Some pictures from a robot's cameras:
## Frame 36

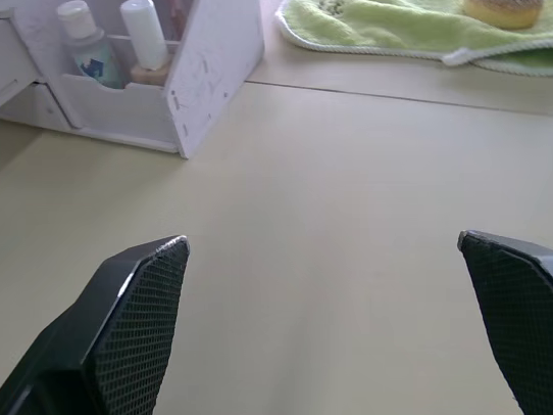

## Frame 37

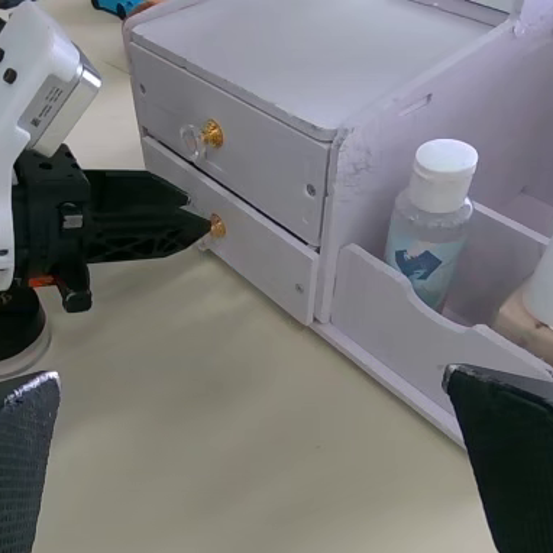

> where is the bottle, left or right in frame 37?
Right.
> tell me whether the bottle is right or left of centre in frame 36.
Left.
